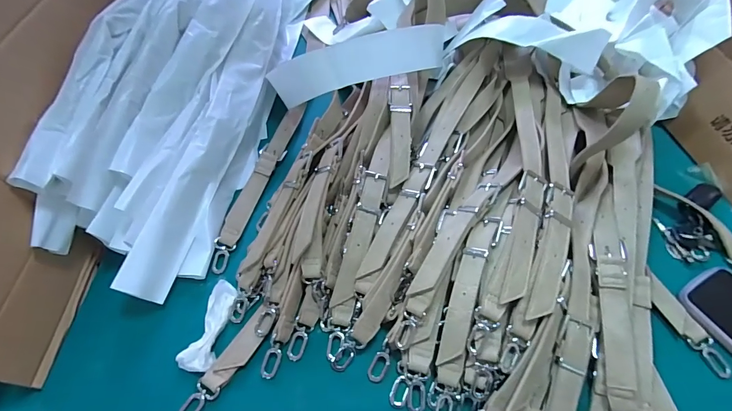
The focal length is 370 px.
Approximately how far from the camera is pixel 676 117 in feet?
1.92

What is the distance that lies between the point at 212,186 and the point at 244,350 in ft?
0.70

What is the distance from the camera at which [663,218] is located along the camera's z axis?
50.2 cm

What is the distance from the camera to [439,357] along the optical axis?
36.1 centimetres

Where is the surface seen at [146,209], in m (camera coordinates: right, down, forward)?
(-0.254, 0.004, 0.426)

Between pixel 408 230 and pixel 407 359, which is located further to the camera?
pixel 408 230

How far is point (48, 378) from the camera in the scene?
380mm

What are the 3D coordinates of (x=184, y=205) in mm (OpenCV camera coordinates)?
(-221, 0, 448)

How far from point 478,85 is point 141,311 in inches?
21.26

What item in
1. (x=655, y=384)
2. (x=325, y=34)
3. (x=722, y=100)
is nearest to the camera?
(x=655, y=384)

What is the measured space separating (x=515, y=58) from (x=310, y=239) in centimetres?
49.3

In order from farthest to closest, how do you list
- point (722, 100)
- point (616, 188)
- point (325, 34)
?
point (325, 34) → point (722, 100) → point (616, 188)

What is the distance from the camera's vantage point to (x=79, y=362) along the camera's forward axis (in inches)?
15.33

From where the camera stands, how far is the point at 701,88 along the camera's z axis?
0.56 meters

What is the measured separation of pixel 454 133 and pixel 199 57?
36.8cm

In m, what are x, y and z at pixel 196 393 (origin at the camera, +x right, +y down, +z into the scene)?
(-0.168, 0.186, 0.366)

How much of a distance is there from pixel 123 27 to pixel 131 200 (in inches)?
8.77

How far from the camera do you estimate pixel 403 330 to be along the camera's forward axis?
379 mm

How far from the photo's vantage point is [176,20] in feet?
1.63

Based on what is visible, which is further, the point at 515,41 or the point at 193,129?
the point at 515,41

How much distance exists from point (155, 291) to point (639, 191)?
58.8 cm

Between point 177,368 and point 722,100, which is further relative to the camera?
point 722,100

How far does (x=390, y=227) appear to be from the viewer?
423 millimetres
